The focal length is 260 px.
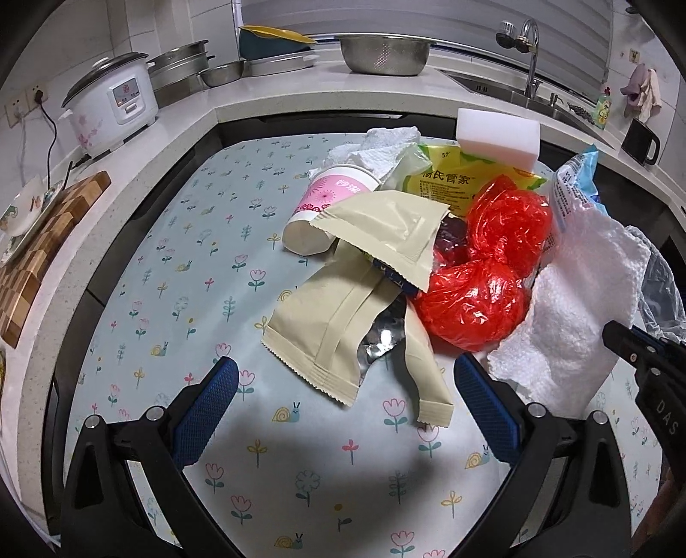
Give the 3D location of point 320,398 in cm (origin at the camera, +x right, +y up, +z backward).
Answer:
(-1.6, -8.3, -16.9)

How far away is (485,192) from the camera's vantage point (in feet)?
0.610

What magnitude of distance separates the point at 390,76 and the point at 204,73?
623 mm

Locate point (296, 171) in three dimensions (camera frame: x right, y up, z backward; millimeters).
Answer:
(-67, 153, -352)

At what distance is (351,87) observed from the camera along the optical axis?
0.426 m

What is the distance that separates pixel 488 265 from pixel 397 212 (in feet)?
0.241

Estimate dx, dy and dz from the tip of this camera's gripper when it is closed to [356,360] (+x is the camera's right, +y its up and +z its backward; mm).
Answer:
(7, -13, -20)

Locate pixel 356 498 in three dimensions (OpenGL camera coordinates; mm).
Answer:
(8, -140, -126)

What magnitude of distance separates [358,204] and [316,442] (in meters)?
0.158

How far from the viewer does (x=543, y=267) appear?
0.157 m

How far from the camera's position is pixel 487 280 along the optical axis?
0.156m

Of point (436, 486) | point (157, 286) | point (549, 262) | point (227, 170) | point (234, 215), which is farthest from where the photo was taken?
point (227, 170)

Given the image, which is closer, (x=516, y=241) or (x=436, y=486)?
(x=436, y=486)

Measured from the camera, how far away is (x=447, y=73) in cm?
68.9

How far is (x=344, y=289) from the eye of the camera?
0.177 metres

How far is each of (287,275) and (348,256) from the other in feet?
0.216

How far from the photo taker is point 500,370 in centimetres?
16.5

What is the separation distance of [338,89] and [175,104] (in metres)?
0.610

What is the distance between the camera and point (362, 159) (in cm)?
28.0

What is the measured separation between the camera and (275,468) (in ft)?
0.456

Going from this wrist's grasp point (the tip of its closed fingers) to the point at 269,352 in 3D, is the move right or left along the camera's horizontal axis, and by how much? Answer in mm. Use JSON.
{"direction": "left", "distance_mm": 57}

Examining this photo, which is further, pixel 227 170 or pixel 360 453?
pixel 227 170

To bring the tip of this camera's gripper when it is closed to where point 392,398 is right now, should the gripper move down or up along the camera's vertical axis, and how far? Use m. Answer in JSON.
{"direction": "down", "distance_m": 0.047}

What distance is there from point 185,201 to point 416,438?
41.3cm

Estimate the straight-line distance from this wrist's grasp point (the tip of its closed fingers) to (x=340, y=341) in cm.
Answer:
2.8

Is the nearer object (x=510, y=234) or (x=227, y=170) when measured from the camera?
(x=510, y=234)

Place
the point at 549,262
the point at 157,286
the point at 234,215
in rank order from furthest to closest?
the point at 234,215 → the point at 157,286 → the point at 549,262
